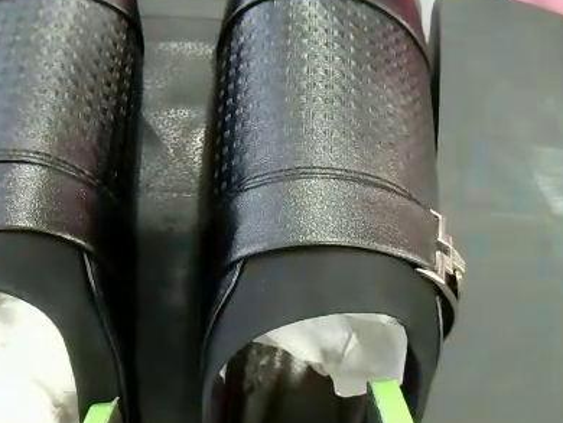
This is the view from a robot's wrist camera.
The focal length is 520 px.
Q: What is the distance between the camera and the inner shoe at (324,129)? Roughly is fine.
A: approximately 15 centimetres
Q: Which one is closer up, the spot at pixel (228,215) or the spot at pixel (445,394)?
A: the spot at pixel (228,215)
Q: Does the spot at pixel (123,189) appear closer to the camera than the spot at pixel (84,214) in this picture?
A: no
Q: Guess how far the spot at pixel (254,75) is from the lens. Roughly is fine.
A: approximately 16 centimetres
